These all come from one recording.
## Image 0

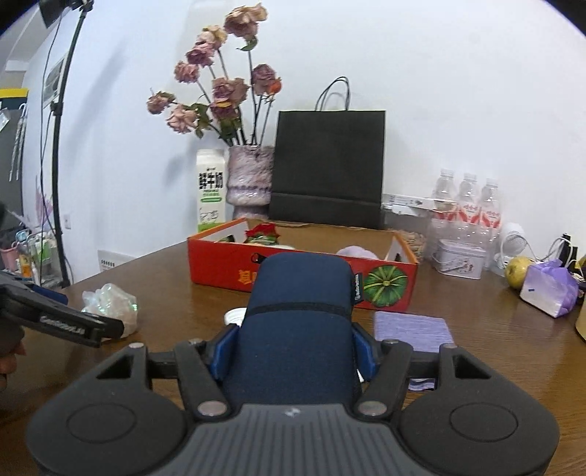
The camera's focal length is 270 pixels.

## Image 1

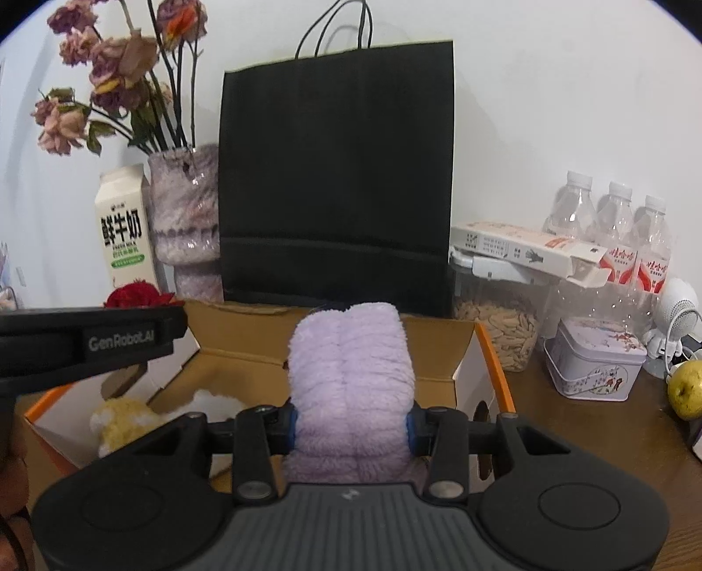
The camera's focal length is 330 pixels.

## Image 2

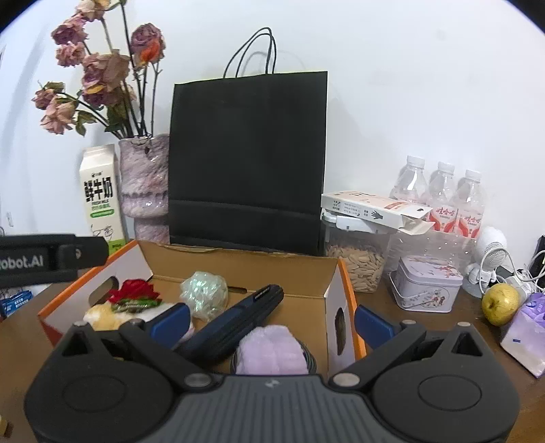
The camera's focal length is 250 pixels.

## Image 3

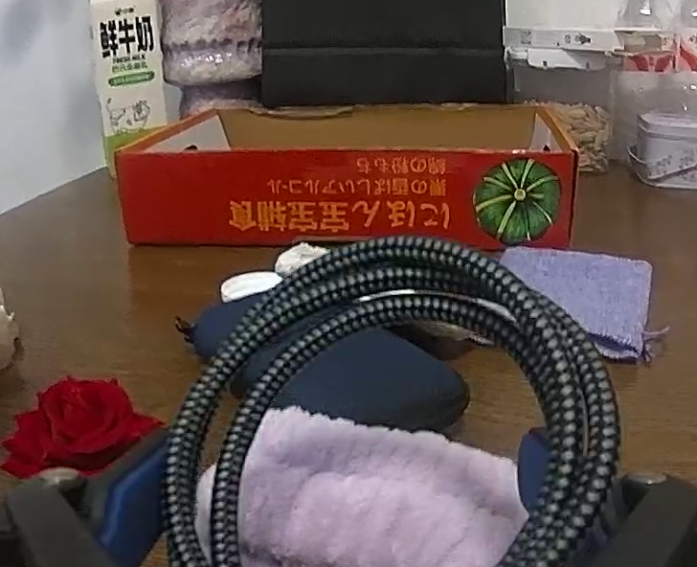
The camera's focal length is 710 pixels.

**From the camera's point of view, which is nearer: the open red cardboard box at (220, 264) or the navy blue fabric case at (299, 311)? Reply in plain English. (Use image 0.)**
Out of the open red cardboard box at (220, 264) and the navy blue fabric case at (299, 311), closest to the camera is the navy blue fabric case.

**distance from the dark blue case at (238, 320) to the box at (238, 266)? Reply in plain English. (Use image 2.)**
The dark blue case at (238, 320) and the box at (238, 266) sit about 0.133 m from each other.

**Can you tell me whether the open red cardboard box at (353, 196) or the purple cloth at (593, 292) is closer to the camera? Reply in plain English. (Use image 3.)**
Weighing the open red cardboard box at (353, 196) against the purple cloth at (593, 292) for camera distance, the nearer is the purple cloth.

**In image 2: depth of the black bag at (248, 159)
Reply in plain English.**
Measured from the camera, the black bag at (248, 159) is 0.342 m away.

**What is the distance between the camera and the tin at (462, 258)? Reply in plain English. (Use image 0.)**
Looking through the camera, the tin at (462, 258) is about 0.479 m away.

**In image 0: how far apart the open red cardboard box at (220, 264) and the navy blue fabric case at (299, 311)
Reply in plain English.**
The distance of the open red cardboard box at (220, 264) from the navy blue fabric case at (299, 311) is about 0.270 m.

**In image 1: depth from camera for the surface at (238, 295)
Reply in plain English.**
The z-distance from the camera to the surface at (238, 295) is 0.367 m.

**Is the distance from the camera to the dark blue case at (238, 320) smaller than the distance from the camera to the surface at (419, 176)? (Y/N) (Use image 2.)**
Y.

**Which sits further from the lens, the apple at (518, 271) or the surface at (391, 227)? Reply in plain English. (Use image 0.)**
In terms of distance to the camera, between the surface at (391, 227) and the apple at (518, 271) the larger belongs to the surface at (391, 227).

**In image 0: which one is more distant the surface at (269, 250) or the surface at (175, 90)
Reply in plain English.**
Between the surface at (269, 250) and the surface at (175, 90), the more distant from the lens is the surface at (175, 90).

